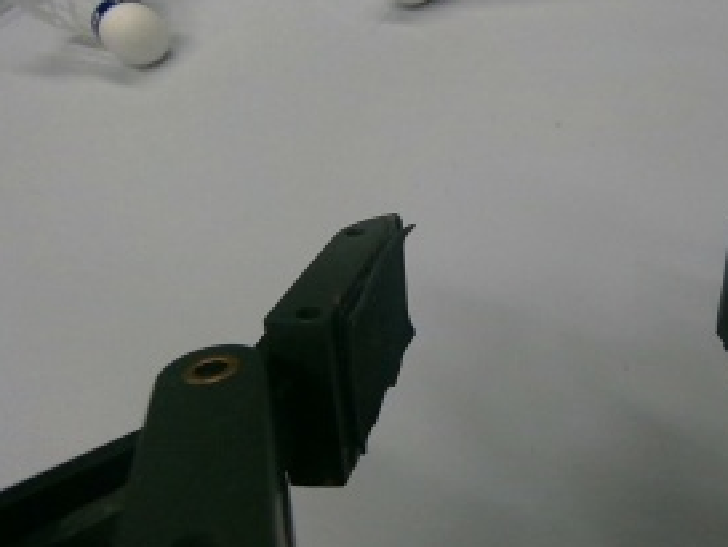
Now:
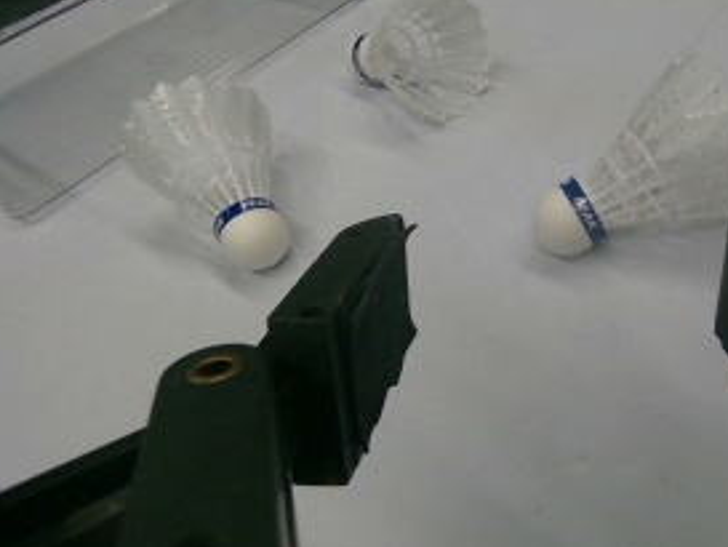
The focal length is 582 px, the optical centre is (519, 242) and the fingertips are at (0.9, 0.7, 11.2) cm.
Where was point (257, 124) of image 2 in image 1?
out of view
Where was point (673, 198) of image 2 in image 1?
out of view
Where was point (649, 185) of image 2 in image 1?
out of view
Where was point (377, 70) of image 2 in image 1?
out of view
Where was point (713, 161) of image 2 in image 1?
out of view
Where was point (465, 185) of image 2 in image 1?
out of view
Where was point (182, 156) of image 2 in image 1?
out of view
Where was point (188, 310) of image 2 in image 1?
[84, 110]
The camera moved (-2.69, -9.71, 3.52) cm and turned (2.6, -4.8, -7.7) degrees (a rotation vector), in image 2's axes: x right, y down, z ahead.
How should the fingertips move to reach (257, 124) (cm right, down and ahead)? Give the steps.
In image 1: out of view, so can't triangulate
Depth by eye ≈ 25.2 cm
Right of the camera = (x - centre x) · depth / focal length = (257 - 519) · 25.2 / 582 = -11.3 cm
Down from the camera = (y - centre y) · depth / focal length = (124 - 242) · 25.2 / 582 = -5.1 cm
From the fingertips = (right, down, depth) - fingertips = (-11.3, -5.1, 25.2) - (0.9, 0.7, 11.2) = (-12.2, -5.8, 14.0) cm
Would the fingertips close on that exact spot? no
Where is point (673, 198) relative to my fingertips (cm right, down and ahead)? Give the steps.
In image 1: out of view, so can't triangulate
Depth by eye ≈ 19.7 cm
Right of the camera = (x - centre x) · depth / focal length = (673 - 519) · 19.7 / 582 = 5.2 cm
Down from the camera = (y - centre y) · depth / focal length = (198 - 242) · 19.7 / 582 = -1.5 cm
From the fingertips = (right, down, depth) - fingertips = (5.2, -1.5, 19.7) - (0.9, 0.7, 11.2) = (4.3, -2.2, 8.5) cm
Would the fingertips close on that exact spot? no
